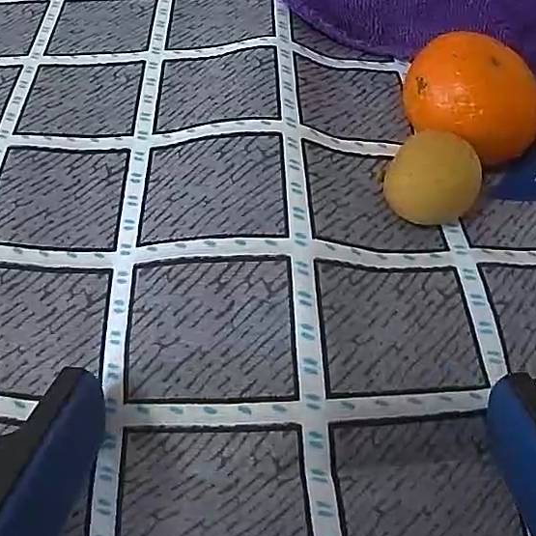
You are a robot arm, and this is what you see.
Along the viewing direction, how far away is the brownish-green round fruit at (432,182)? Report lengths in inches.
5.6 inches
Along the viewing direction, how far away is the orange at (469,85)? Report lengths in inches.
5.9 inches
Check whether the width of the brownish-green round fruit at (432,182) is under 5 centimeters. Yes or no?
Yes
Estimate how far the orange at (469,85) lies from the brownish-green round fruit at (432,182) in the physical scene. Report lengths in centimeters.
3.0 centimeters
